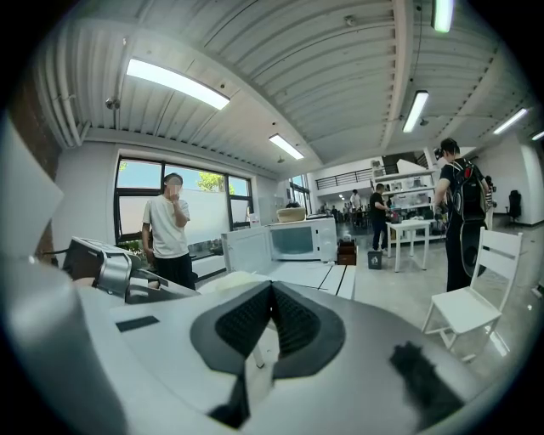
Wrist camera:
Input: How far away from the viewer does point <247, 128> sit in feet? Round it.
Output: 7ft
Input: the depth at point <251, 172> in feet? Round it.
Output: 13ft
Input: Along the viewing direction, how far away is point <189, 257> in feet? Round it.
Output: 4ft
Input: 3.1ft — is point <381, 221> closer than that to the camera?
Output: no
